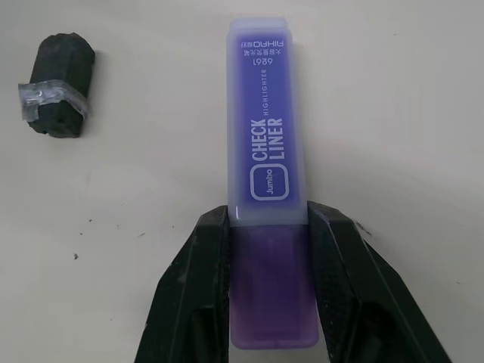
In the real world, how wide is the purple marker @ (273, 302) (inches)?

0.9 inches

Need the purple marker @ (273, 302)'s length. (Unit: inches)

4.2 inches

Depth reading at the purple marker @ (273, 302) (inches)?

3.3 inches

